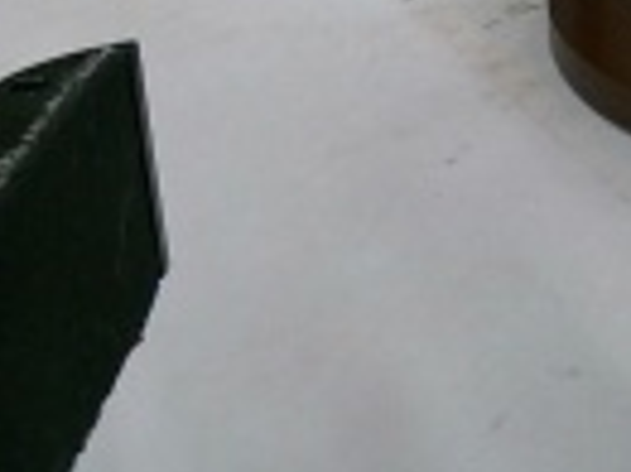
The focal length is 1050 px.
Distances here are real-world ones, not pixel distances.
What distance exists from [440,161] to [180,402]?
0.229ft

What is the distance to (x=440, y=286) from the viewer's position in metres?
0.181

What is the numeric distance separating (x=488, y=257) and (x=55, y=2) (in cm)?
16.7

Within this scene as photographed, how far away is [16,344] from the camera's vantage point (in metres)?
0.081

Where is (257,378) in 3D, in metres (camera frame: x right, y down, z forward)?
(-0.008, 0.023, 0.175)

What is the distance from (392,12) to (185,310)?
0.104 meters

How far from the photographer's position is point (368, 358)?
0.173m

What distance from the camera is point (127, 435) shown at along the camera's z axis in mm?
172

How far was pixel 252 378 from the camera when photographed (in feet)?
0.574

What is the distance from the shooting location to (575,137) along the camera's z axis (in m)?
0.205

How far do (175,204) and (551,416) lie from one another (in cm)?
9.3

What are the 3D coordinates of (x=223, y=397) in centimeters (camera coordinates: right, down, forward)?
(-1.4, 2.5, 17.4)

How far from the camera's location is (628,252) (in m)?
0.177

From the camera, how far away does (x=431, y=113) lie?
222 millimetres

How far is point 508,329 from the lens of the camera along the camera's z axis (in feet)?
0.558

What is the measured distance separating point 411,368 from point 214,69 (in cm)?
11.0

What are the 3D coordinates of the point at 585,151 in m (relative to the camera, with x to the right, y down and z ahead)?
(0.053, -0.017, 0.201)

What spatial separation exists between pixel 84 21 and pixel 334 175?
108 mm
